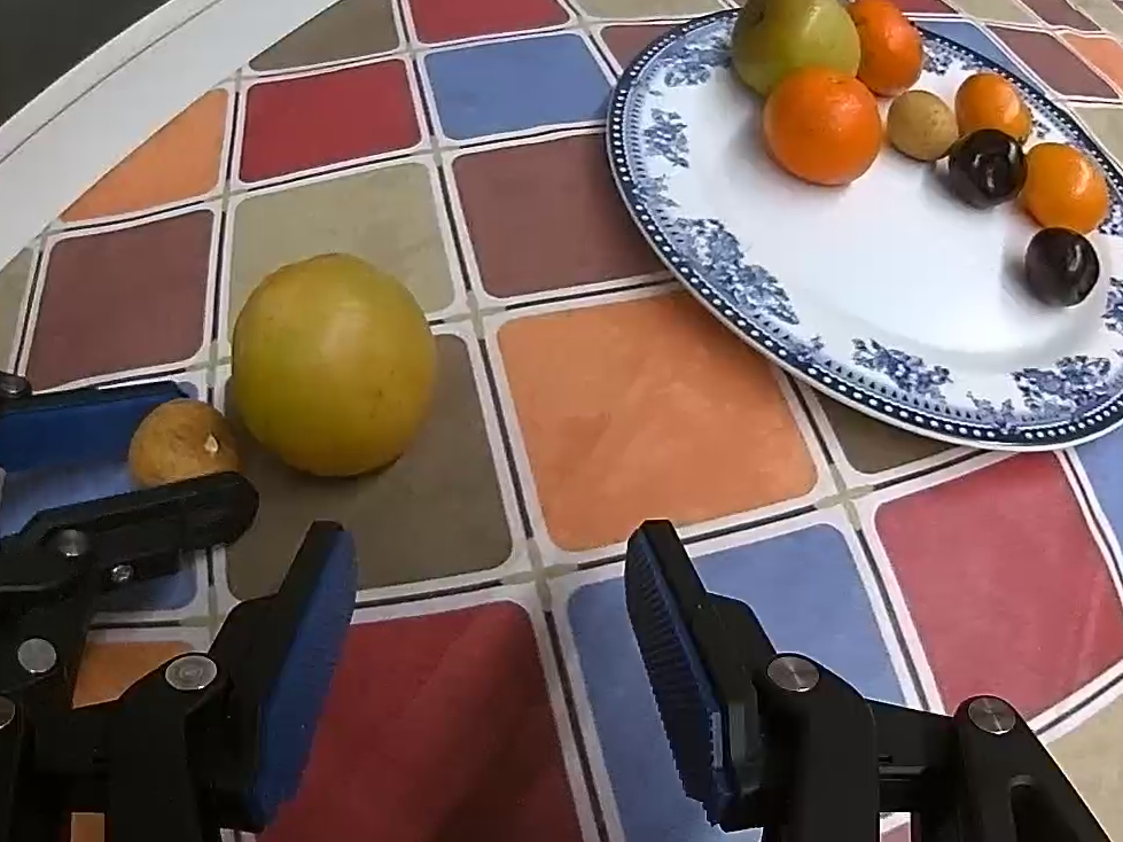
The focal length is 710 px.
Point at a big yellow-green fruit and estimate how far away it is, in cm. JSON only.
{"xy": [329, 342], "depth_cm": 14.0}
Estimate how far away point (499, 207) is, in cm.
21.7
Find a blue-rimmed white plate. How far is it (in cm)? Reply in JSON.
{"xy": [883, 290], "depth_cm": 18.3}
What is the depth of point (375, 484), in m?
0.165
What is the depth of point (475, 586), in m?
0.149
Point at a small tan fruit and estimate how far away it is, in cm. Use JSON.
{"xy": [182, 441], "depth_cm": 14.8}
